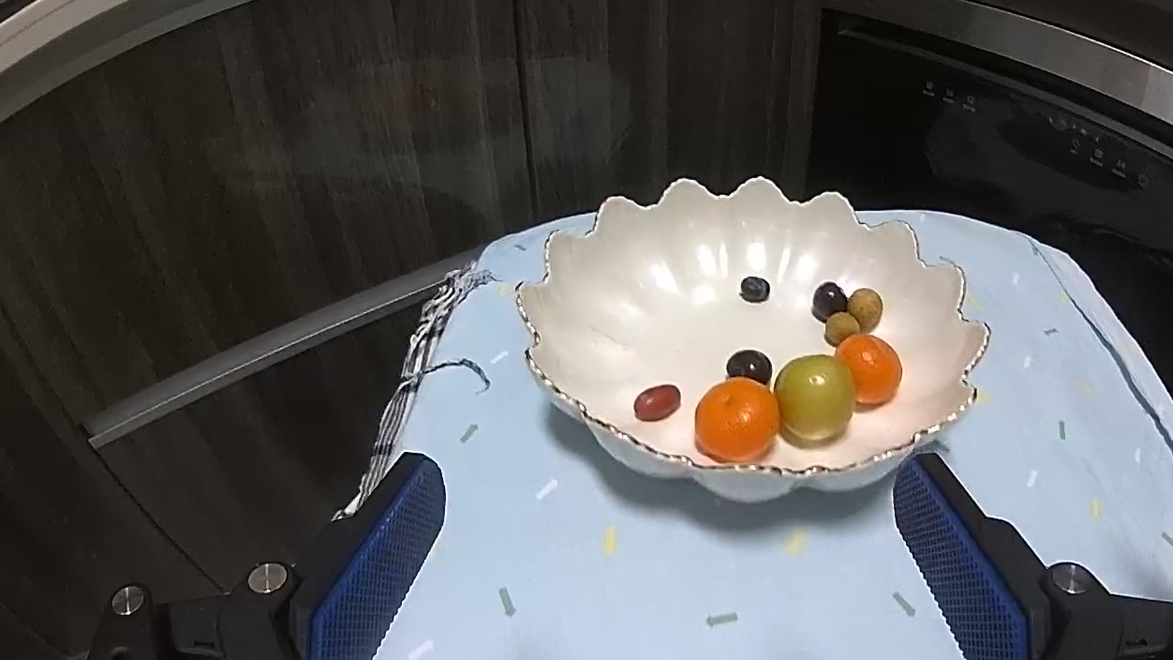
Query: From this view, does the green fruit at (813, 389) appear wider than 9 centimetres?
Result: No.
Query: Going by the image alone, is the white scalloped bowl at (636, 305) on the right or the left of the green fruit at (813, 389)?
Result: left
